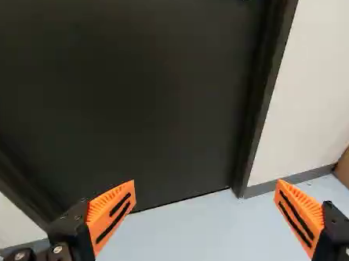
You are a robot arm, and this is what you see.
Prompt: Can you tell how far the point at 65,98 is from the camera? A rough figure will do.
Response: About 65 cm

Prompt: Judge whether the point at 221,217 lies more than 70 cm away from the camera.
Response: Yep

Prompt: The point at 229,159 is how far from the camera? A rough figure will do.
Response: About 96 cm

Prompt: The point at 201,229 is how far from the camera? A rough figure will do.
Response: About 91 cm

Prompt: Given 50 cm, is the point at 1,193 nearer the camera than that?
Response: Nope

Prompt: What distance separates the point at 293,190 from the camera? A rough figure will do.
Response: About 14 cm

